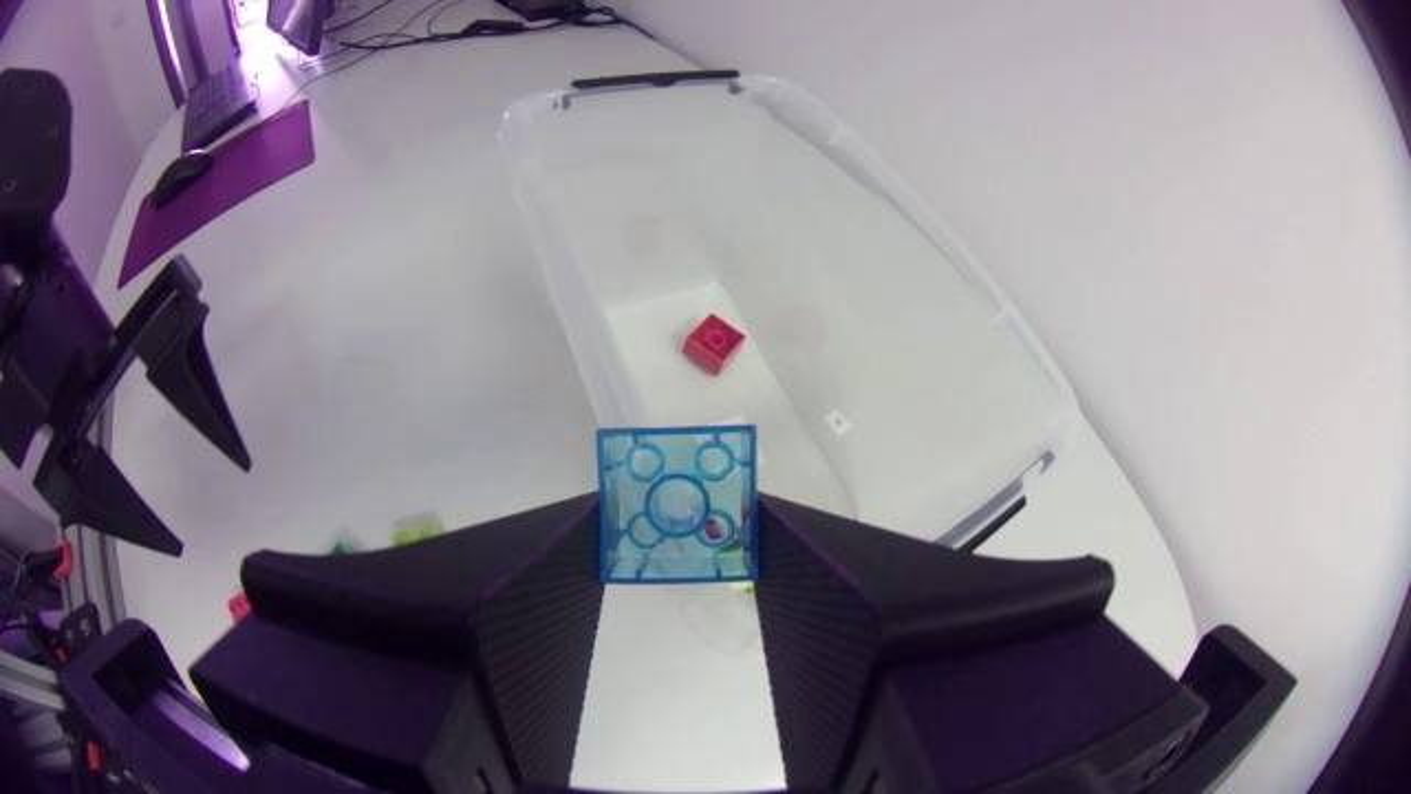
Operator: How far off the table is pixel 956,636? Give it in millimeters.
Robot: 265
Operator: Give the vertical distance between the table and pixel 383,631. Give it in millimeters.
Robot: 258
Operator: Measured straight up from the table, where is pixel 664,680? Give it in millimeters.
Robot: 0
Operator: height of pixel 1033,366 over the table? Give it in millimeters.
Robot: 173
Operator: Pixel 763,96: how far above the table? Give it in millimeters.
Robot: 169
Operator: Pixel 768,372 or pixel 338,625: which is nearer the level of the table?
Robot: pixel 768,372
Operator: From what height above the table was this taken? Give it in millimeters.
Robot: 306
